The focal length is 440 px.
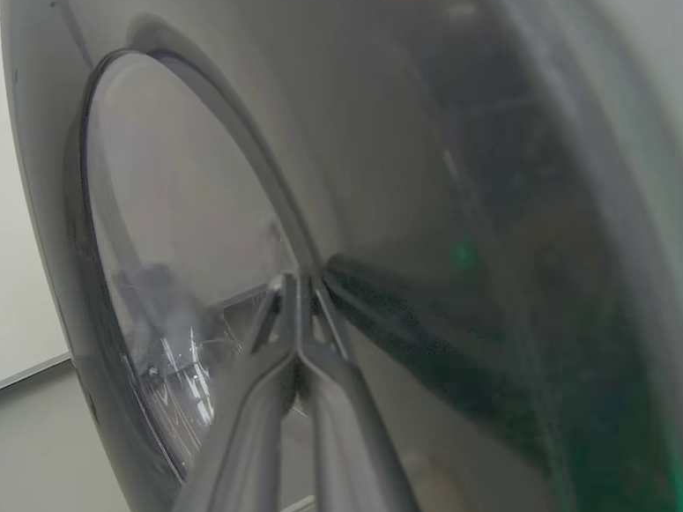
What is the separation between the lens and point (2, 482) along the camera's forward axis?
705mm

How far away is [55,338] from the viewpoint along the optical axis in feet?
3.165

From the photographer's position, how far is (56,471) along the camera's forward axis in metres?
0.743

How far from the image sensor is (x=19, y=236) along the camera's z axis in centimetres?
89.9

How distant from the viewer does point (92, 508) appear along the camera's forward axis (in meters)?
0.659

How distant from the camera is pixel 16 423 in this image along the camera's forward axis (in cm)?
86.3

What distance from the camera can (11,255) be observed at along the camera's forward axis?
89.0 centimetres
